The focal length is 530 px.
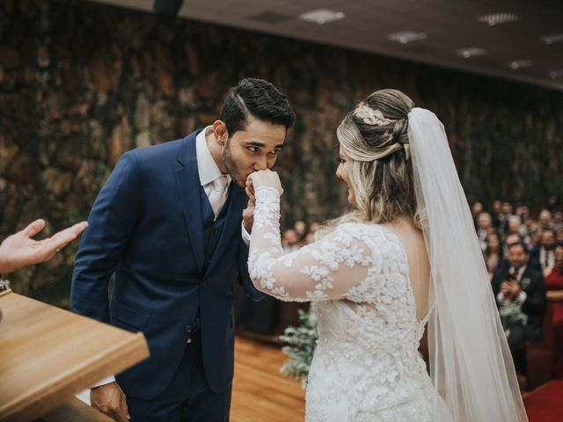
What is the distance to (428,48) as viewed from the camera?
389 inches

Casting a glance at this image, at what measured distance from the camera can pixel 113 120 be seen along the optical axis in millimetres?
6844

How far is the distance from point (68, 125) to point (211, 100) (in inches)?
85.2

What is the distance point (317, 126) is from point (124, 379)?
7.87 metres

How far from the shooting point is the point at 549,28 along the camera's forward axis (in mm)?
8625

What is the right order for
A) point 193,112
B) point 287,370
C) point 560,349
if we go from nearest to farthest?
1. point 287,370
2. point 560,349
3. point 193,112

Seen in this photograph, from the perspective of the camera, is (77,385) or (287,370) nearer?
(77,385)

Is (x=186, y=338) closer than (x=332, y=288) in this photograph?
No

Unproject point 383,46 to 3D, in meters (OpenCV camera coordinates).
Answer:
(1.83, -2.97, 9.55)

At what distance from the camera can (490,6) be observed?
730cm

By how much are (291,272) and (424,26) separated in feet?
25.8

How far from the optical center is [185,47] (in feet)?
24.9

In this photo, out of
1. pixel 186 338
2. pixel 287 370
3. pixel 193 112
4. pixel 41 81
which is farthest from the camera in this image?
pixel 193 112

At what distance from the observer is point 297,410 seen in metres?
3.96

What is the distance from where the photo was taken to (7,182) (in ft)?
19.9

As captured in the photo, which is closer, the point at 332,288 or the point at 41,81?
the point at 332,288

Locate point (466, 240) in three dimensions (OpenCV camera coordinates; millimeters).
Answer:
(593, 94, 1695)

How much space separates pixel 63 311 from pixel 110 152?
19.9ft

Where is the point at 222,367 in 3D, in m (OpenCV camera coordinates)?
(-0.20, 0.52, 1.77)

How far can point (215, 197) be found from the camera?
5.88 ft

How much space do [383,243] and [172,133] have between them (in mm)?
6309

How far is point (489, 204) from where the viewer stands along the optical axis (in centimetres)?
1301

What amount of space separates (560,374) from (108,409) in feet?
13.9
